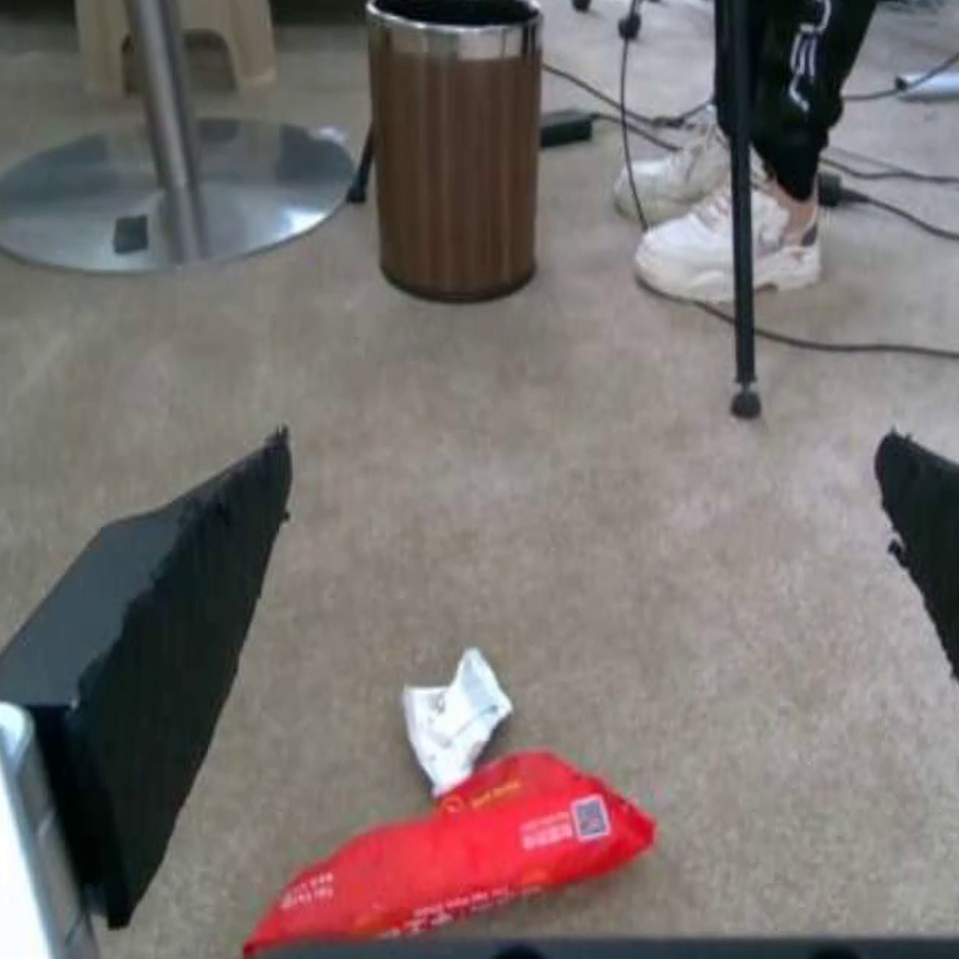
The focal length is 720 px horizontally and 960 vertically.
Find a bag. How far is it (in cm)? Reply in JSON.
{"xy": [468, 852], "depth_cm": 43.1}
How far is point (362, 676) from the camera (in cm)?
55.9
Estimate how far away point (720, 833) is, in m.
0.49
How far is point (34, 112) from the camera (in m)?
1.46
